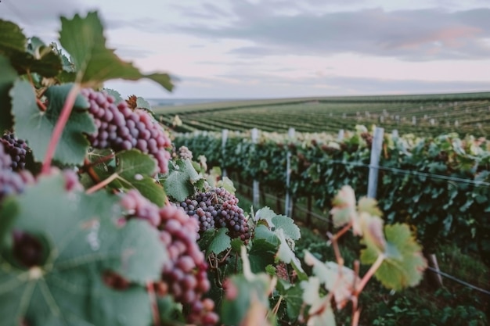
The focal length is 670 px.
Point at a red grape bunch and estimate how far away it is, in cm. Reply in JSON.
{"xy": [126, 128], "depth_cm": 79.7}
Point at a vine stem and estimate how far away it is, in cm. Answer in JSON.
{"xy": [59, 127], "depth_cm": 66.2}
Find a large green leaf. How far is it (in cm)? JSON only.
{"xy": [98, 53], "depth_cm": 68.3}
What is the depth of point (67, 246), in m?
0.579
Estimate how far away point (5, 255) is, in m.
0.556
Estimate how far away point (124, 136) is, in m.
0.799
